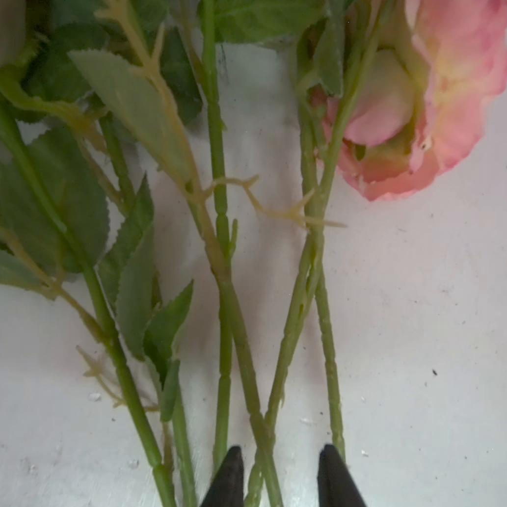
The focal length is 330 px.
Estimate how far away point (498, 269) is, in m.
0.16
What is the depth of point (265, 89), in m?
0.14
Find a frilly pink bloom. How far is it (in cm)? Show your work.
Pixel: (443, 60)
Edge pixels: (371, 69), (483, 112)
Apparent span = sqrt((483 - 371)**2 + (112 - 69)**2) = 120 px
Real span ~ 3.7 cm
Distance from the camera = focal length * real span / apparent span = 330 * 3.7 / 120 = 10.2 cm
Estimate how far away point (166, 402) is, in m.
0.12
